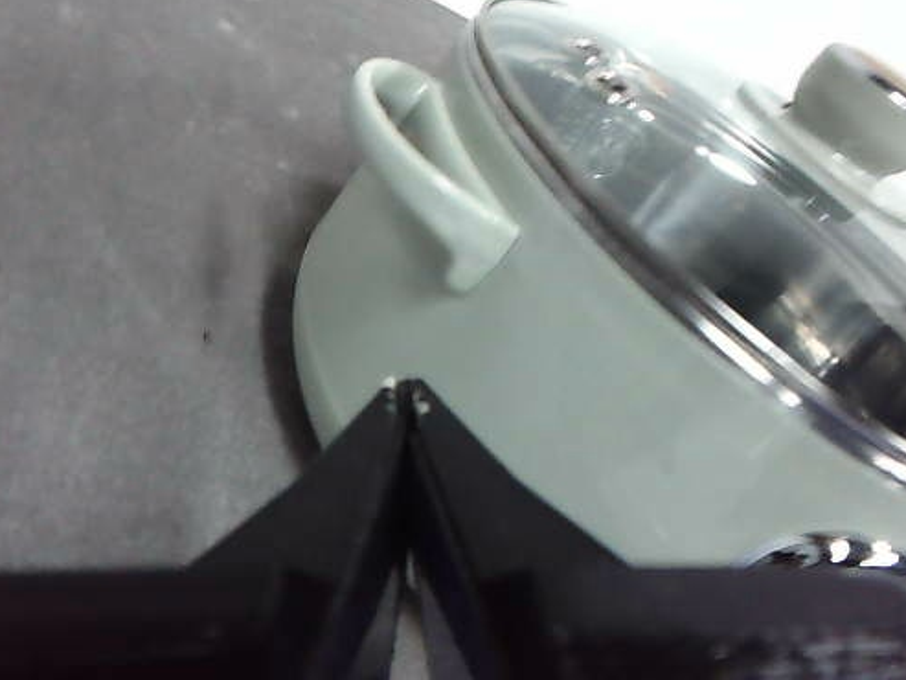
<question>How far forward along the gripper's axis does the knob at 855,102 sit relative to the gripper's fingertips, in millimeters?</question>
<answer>Roughly 140 millimeters ahead of the tips.</answer>
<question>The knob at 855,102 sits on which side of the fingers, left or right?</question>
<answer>I'd say right.</answer>
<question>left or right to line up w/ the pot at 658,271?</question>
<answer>Right, that's it.</answer>
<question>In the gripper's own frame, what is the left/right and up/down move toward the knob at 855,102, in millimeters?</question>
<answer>Go 137 millimeters right and 22 millimeters up.</answer>
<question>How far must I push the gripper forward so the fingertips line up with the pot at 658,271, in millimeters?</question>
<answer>Close to 65 millimeters.</answer>
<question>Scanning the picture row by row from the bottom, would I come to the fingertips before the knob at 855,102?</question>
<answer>Yes.</answer>
